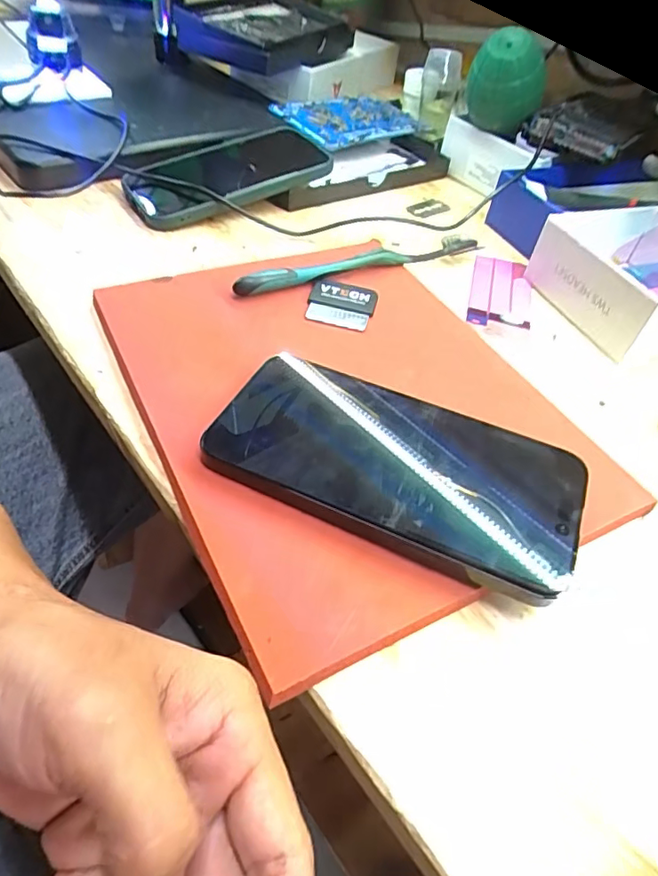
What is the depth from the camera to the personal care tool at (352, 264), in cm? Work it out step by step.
Edges: (232, 289), (475, 240)
Actual size across the view ≈ 15.9 cm
Size in pixels = √((475 − 232)² + (289 − 240)²) = 248 px
Focal length ≈ 550 px
Depth = focal length × actual size / size in pixels = 550 × 15.9 / 248 = 35.3 cm
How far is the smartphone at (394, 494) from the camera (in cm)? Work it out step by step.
Edges: (206, 428), (577, 555)
Actual size across the view ≈ 17.1 cm
Size in pixels = √((577 − 206)² + (555 − 428)²) = 392 px
Depth = focal length × actual size / size in pixels = 550 × 17.1 / 392 = 24.0 cm
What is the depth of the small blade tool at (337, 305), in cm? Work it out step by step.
Edges: (308, 297), (373, 312)
Actual size across the view ≈ 4.0 cm
Size in pixels = √((373 − 308)² + (312 − 297)²) = 67 px
Depth = focal length × actual size / size in pixels = 550 × 4.0 / 67 = 32.8 cm
